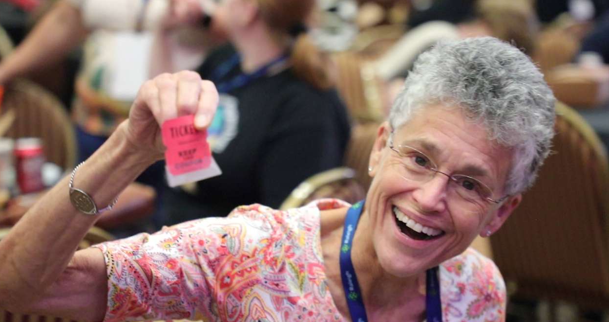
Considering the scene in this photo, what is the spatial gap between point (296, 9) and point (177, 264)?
1.55 m

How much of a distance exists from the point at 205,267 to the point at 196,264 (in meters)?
0.02

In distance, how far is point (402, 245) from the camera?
1385 millimetres

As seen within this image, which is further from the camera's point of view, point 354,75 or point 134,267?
point 354,75

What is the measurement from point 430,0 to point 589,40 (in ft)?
13.9

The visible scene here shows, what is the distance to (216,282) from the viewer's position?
1386 millimetres

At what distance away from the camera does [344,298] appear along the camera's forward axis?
4.76ft

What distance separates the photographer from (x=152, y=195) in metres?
2.51

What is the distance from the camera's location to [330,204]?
62.8 inches

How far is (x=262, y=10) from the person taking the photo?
8.93 ft

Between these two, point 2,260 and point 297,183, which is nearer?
point 2,260

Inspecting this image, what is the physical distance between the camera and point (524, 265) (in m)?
2.95

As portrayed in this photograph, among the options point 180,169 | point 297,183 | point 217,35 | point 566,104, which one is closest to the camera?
point 180,169

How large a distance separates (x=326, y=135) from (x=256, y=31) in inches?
19.0

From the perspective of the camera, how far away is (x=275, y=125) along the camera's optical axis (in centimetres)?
257

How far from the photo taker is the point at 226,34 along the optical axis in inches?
122

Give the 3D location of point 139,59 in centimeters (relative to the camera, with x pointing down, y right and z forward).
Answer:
(-42, -69, 330)

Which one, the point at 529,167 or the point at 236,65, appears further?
the point at 236,65

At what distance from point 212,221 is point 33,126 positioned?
2194mm

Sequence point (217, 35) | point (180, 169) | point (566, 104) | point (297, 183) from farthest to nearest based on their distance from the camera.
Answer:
point (566, 104) > point (217, 35) > point (297, 183) > point (180, 169)

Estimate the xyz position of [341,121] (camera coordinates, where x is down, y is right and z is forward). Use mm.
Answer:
(-133, 124, 2657)

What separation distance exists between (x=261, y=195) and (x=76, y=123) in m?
1.33

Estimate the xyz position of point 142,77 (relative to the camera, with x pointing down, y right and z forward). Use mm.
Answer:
(-346, -670, 3276)
